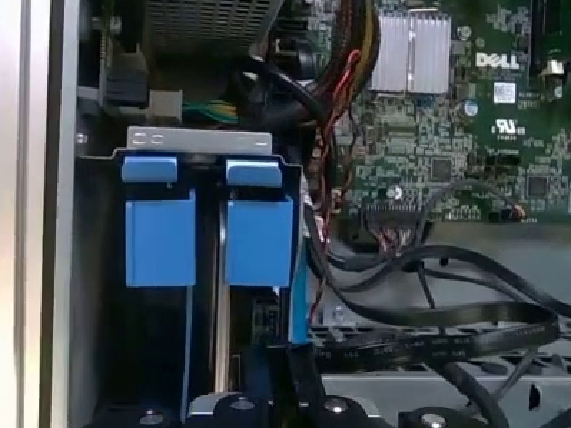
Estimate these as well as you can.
Q1. How far apart are pixel (308, 15) and pixel (397, 318) in real space, point to point?
A: 1.1 in
B: 3.7 in
C: 2.0 in
D: 6.8 in
A1. D

Q2. Compute the norm of the vector from pixel (159, 46) to pixel (470, 198).
A: 7.6 in
B: 3.9 in
A2. A

Q3. What is the true 3D distance from pixel (27, 245) to pixel (129, 199)?
A: 6.6 in
B: 3.7 in
A3. A

